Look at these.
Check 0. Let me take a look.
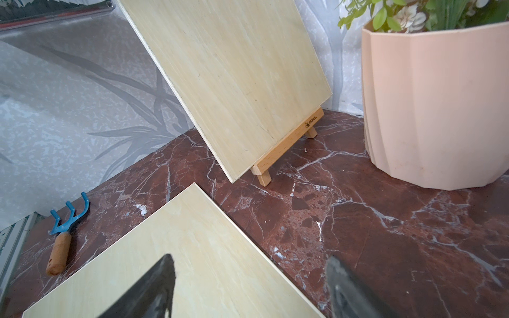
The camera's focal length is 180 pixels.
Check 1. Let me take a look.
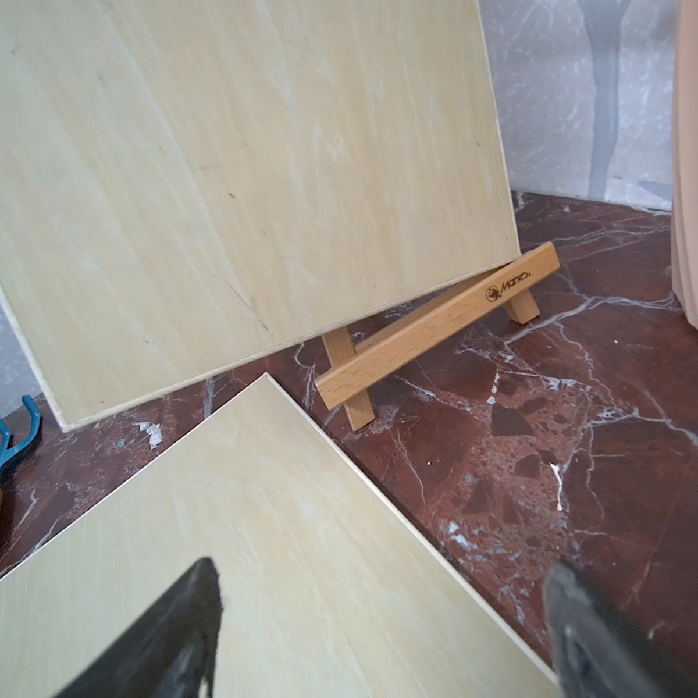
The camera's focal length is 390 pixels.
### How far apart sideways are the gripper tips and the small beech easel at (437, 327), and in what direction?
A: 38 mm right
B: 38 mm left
A

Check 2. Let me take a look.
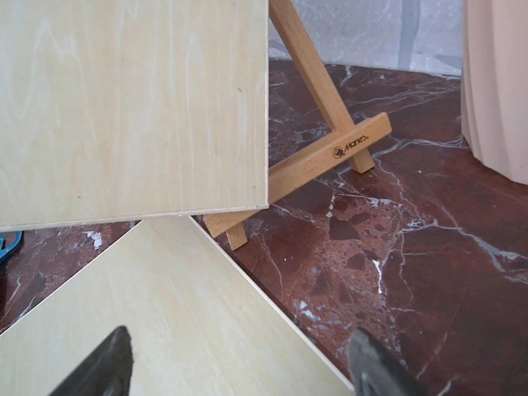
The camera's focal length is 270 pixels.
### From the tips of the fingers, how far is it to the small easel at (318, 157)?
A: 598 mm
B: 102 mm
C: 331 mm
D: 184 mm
D

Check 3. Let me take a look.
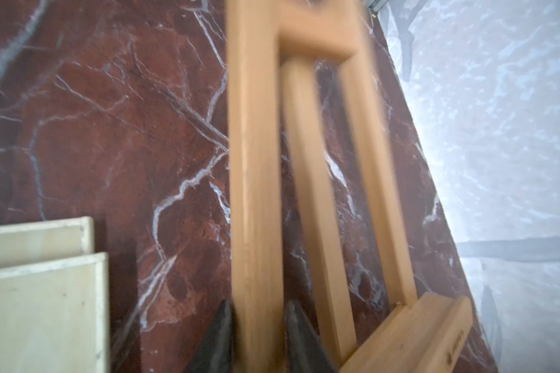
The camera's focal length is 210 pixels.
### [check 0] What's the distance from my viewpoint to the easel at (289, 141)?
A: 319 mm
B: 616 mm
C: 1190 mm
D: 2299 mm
A

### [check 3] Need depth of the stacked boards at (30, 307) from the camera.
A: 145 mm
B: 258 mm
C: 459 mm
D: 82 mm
D

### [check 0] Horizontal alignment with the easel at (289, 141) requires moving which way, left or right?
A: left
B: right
B

